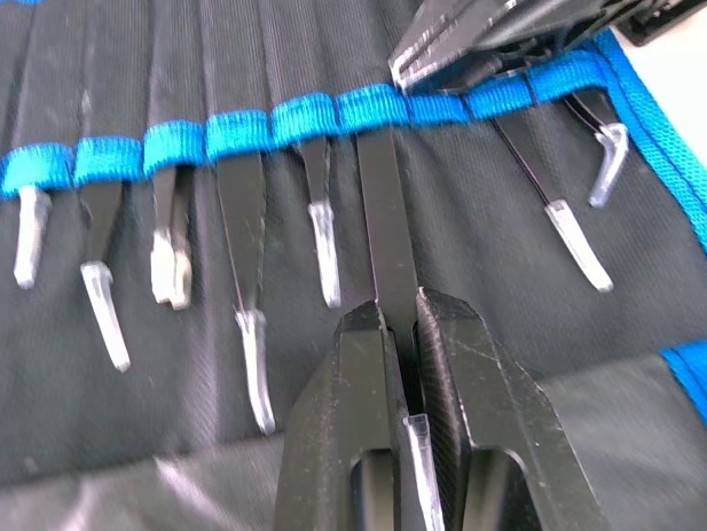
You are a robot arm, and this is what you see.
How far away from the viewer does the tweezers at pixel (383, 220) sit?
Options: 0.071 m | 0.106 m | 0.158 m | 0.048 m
0.106 m
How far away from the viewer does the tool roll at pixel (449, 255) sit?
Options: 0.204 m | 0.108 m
0.108 m
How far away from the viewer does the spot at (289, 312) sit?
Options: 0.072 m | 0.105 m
0.105 m
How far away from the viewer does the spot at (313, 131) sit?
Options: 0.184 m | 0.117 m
0.117 m
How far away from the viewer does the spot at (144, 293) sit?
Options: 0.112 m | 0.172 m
0.112 m
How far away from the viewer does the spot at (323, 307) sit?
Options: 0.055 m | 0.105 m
0.105 m
